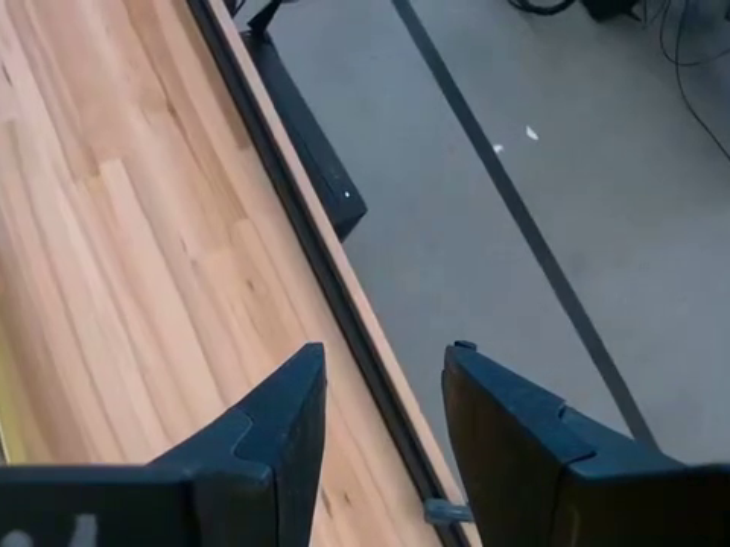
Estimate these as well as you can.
> how far away is the spot at 639,359 from the camera in this shot
1.65 metres
> Quick one: how much further out is the spot at 561,278 than the spot at 171,157?
1.16 metres
> distance from camera to the spot at 514,93?
1.86 metres
> Distance of the spot at 651,300 from the lens?
1.75 metres
> distance from the spot at 651,300 to the spot at 514,93?
0.89 metres
> What is the true 3D distance from the spot at 639,359 to the spot at 698,366?
0.25 metres
> How far is it from the spot at 422,262 over to the spot at 171,157?
1.08 metres
> Where along the depth axis is the spot at 698,366, counting from the camera?
1.73 metres
